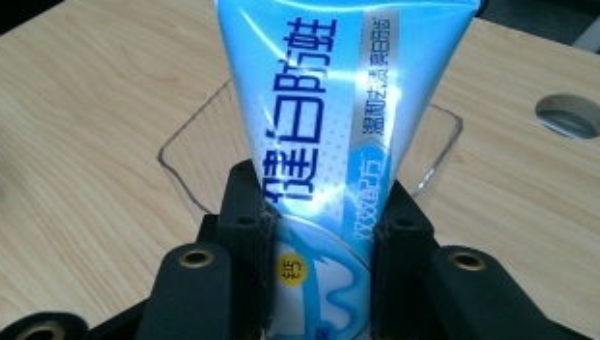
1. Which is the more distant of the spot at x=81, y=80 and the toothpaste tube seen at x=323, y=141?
the spot at x=81, y=80
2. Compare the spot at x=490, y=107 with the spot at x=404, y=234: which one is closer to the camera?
the spot at x=404, y=234
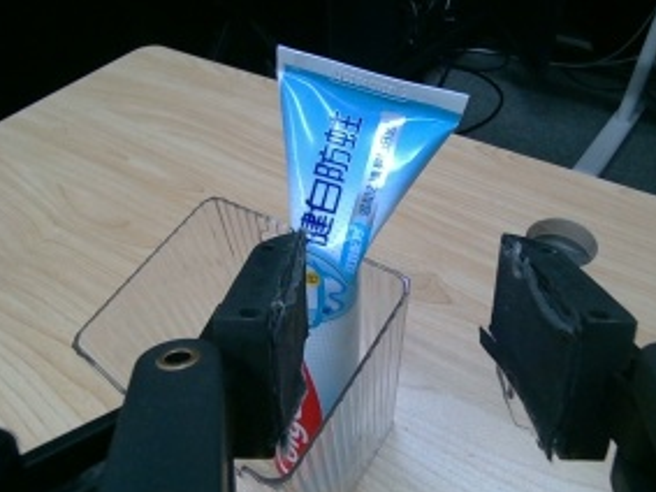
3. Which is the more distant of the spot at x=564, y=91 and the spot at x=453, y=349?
the spot at x=564, y=91
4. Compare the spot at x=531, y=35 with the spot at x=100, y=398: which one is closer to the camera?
the spot at x=100, y=398
